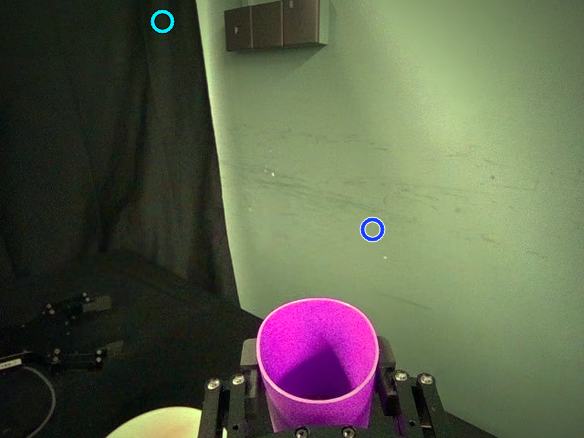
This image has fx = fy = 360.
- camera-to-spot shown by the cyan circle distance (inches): 32.6
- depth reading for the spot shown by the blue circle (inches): 30.8
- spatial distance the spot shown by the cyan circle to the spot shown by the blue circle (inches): 26.7
